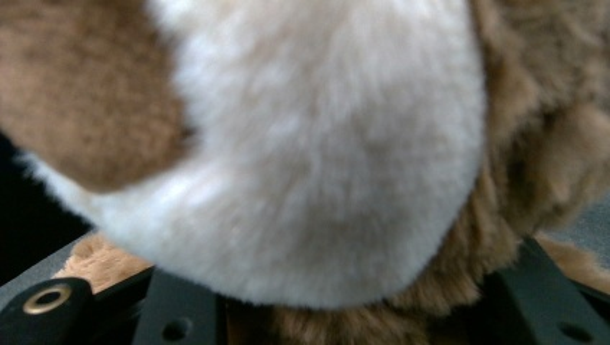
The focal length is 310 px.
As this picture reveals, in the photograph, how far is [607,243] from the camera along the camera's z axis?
1.04 meters
